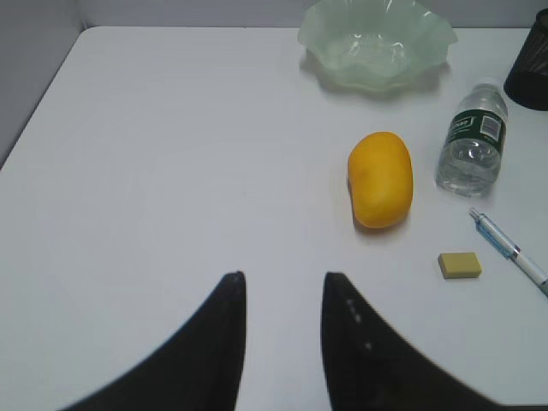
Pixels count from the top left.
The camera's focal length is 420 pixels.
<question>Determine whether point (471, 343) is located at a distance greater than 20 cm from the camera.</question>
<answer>Yes</answer>
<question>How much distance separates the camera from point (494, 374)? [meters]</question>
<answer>0.334</answer>
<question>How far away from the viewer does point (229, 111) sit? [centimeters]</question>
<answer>54.5</answer>
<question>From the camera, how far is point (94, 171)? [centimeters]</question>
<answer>47.4</answer>
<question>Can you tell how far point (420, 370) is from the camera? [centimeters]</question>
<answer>7.3</answer>
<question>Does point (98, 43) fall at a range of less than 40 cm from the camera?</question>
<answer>No</answer>
